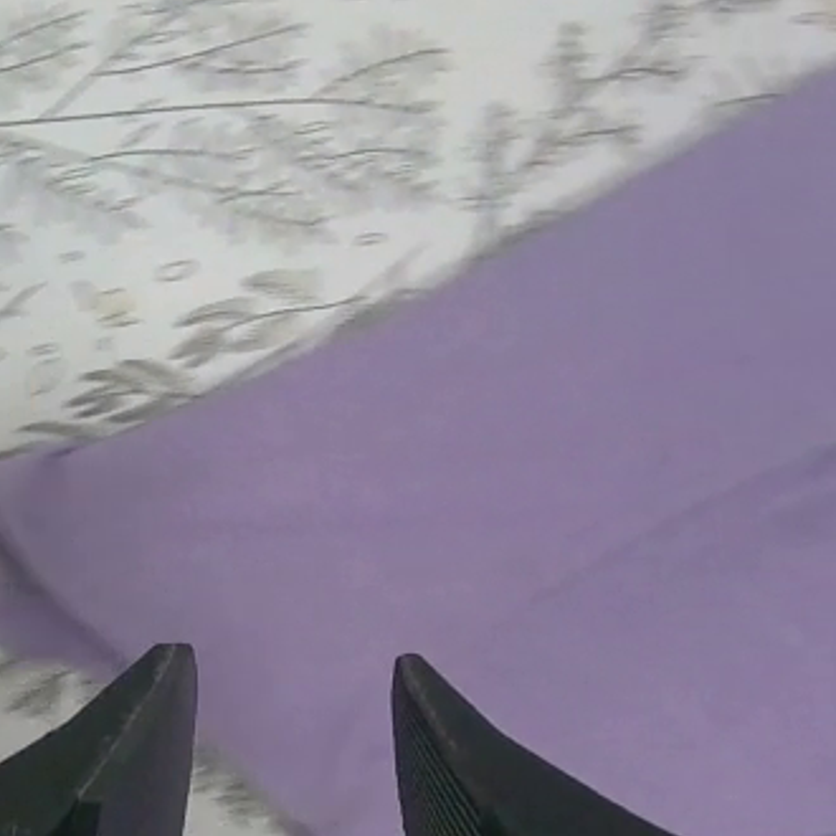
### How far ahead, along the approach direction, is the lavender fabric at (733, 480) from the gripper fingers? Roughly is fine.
About 99 mm.

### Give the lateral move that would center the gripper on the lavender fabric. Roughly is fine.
116 mm right or so.

